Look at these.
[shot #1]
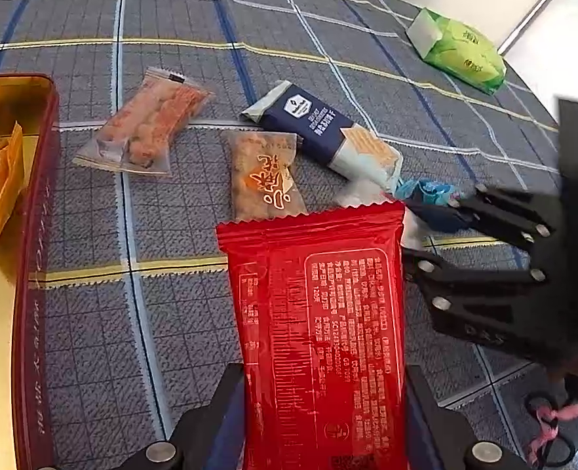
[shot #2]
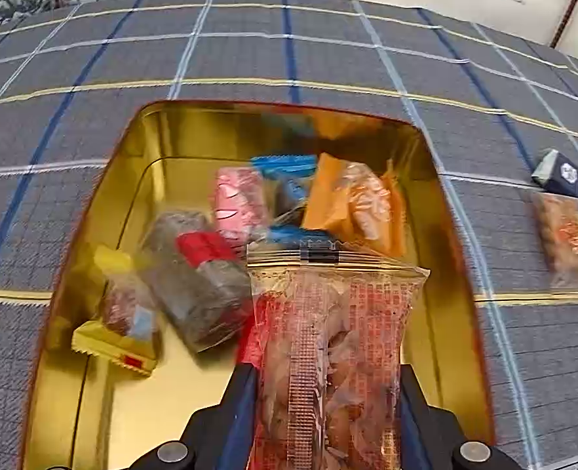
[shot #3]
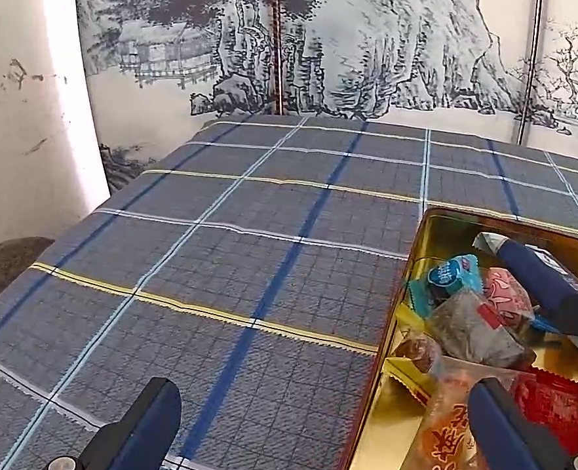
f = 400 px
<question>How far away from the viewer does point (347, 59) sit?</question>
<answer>About 28.5in from the camera.</answer>
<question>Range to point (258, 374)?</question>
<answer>The camera is 9.1in from point (258, 374).</answer>
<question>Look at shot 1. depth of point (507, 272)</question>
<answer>I'd estimate 7.5in.</answer>
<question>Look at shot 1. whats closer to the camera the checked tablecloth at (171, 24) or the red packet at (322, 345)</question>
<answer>That would be the red packet.</answer>
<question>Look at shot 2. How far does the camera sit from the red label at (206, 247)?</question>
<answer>The red label at (206, 247) sits about 7.0in away.</answer>
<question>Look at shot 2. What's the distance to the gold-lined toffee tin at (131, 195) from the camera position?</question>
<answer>About 9.0in from the camera.</answer>
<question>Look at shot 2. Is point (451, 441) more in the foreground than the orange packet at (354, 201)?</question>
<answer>Yes.</answer>
